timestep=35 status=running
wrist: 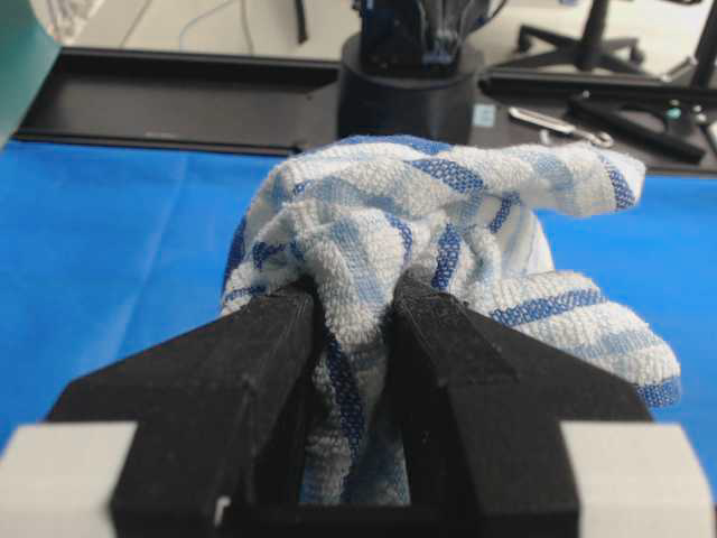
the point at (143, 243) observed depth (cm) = 58.6
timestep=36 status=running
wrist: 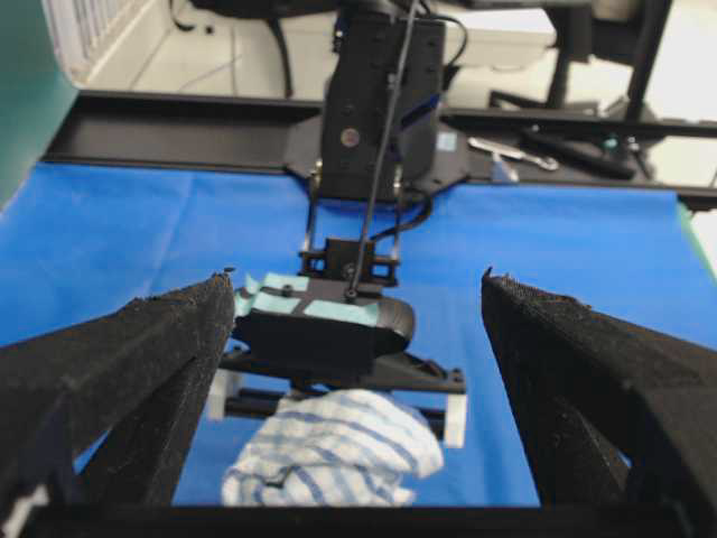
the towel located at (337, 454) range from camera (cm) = 32.1
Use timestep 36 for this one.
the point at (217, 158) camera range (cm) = 83.2
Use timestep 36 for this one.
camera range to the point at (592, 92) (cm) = 256.3
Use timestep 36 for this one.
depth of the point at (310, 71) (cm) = 146.1
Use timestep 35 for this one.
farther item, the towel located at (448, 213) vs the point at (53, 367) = towel located at (448, 213)
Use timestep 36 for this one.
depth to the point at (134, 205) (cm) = 73.5
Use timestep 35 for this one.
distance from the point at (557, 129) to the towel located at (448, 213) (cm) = 64.1
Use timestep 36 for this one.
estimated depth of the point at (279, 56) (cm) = 147.9
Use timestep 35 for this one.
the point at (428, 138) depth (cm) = 63.4
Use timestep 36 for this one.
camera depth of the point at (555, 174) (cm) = 83.0
